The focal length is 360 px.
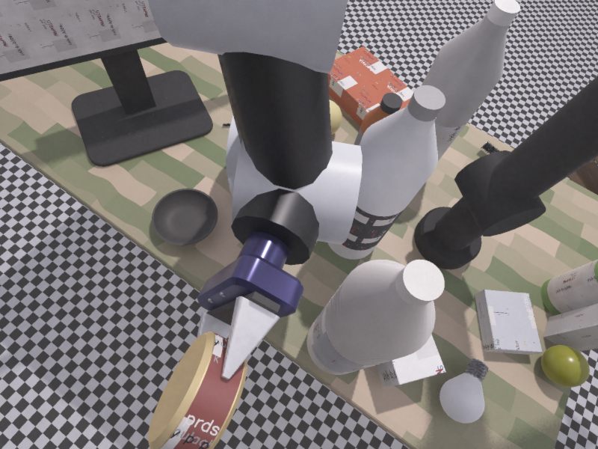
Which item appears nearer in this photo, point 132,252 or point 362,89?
point 362,89

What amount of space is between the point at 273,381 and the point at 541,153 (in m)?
1.065

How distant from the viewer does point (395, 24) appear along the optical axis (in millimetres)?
2084

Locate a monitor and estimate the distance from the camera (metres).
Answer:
(116, 43), 0.532 metres

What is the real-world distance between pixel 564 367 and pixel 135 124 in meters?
0.777

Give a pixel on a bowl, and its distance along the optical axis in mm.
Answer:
(185, 217), 590 mm

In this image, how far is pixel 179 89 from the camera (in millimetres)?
699

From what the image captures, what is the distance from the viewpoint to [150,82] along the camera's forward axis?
0.698 m

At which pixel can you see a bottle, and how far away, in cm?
(376, 316), 28.7 cm

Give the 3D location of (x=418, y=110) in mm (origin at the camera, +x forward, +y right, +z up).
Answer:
(333, 110, 105)

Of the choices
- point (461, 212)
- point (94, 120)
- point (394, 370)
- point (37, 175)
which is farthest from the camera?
point (37, 175)

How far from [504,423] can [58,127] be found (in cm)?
85.6

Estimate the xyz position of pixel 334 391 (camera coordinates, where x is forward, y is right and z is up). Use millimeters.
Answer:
(518, 51, -238)

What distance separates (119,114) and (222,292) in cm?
52.7

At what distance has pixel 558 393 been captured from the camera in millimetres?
535

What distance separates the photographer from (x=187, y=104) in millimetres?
685

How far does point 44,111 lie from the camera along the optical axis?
2.153 ft

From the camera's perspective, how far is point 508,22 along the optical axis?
41.7 centimetres

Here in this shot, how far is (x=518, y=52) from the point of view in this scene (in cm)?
208.8

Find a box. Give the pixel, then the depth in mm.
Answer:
(507, 322), 543 mm

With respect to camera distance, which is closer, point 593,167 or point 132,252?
point 132,252
